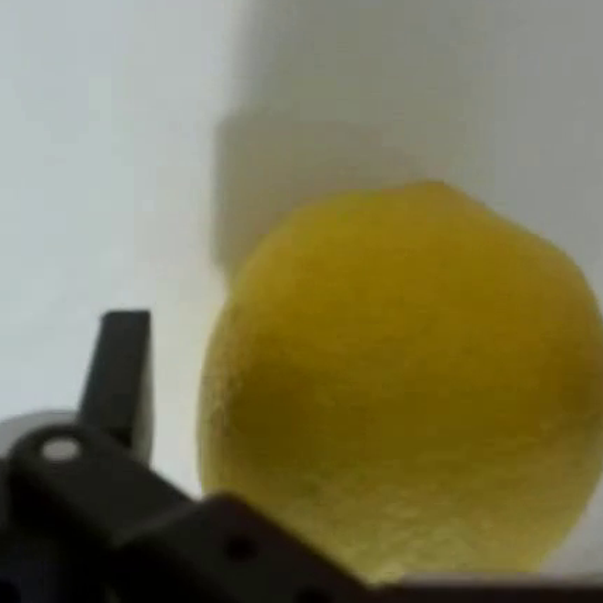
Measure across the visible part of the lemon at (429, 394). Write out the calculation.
Real size ≈ 6.4 cm
Opposite edges: (233, 284), (593, 486)
Size in pixels = √((593 - 233)² + (486 - 284)²) = 413 px
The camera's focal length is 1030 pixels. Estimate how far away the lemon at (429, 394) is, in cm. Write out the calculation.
Distance = focal length · real size / size in pixels = 1030 · 6.4 / 413 = 16.0 cm
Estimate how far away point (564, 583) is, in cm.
9.6
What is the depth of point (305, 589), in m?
0.086
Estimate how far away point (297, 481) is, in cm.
15.2
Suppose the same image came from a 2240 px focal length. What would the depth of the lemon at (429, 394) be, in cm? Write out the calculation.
Distance = focal length · real size / size in pixels = 2240 · 6.4 / 413 = 34.7 cm
